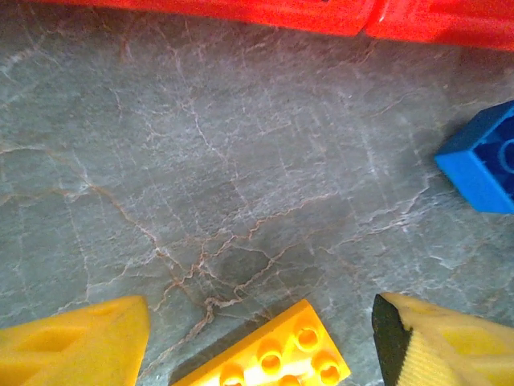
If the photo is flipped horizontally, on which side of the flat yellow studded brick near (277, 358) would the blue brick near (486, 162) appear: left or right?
Left

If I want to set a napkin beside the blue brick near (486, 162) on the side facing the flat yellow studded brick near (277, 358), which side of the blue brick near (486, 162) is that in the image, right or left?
Left

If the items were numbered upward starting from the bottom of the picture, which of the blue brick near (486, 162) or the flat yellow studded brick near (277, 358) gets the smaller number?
The flat yellow studded brick

